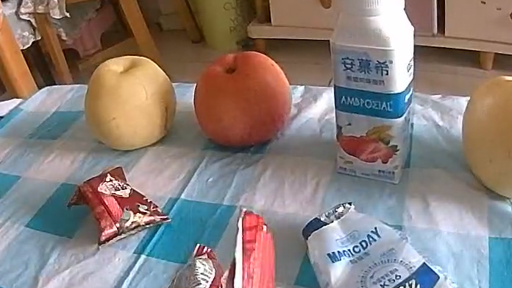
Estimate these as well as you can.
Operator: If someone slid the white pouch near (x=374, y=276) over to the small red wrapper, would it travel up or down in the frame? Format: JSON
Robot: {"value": "up"}
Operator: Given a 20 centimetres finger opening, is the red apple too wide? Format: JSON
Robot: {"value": false}
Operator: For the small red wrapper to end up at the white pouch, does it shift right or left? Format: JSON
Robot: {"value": "right"}
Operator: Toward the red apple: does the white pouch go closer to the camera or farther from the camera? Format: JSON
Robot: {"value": "farther"}
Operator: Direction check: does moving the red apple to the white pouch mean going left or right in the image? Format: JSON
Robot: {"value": "right"}
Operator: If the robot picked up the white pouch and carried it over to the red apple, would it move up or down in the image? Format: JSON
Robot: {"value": "up"}
